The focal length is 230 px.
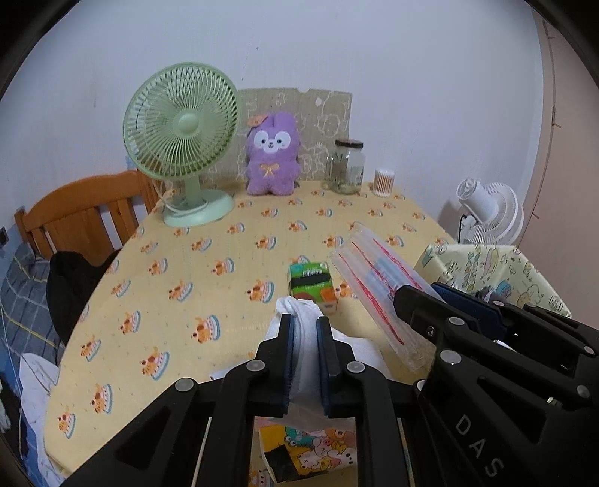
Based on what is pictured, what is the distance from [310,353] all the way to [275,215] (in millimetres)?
398

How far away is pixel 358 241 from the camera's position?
16.1 cm

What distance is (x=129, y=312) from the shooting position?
0.251m

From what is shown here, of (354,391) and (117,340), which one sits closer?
(354,391)

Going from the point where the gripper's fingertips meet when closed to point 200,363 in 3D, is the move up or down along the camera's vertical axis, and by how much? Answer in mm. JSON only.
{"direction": "down", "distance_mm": 72}

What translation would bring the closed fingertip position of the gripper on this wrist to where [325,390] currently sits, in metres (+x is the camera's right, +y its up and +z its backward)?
(0.008, -0.011, 0.057)

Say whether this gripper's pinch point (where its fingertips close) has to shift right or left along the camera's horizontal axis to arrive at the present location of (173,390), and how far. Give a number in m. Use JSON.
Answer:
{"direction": "left", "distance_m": 0.043}

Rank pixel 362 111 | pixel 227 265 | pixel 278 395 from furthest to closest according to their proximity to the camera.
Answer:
pixel 362 111 → pixel 227 265 → pixel 278 395

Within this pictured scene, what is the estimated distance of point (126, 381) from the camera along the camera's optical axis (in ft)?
0.572

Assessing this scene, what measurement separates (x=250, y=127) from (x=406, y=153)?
1.616 feet

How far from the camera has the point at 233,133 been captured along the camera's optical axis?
1.232ft

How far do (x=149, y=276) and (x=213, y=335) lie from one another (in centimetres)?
16.8

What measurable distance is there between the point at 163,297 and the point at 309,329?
260mm

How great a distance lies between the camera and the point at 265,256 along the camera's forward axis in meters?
0.360

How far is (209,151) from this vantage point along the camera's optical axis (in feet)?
1.180

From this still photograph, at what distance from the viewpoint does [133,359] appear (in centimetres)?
19.8

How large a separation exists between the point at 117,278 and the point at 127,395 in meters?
0.221

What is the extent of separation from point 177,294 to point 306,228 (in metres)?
0.256

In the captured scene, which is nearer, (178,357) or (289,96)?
(178,357)

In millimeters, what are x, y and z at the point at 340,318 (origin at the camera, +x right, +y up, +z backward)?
(45, -67, -268)

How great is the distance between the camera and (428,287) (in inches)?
4.67

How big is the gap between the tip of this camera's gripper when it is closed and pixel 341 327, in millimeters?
141

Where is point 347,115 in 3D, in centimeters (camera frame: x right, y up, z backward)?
(13.0, 41.8, -55.5)

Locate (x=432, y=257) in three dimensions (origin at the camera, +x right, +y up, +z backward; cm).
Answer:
(12.9, 0.4, -20.2)

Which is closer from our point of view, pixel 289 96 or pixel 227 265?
pixel 227 265

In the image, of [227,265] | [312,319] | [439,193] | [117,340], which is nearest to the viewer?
[312,319]

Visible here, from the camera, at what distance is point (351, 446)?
13.3 cm
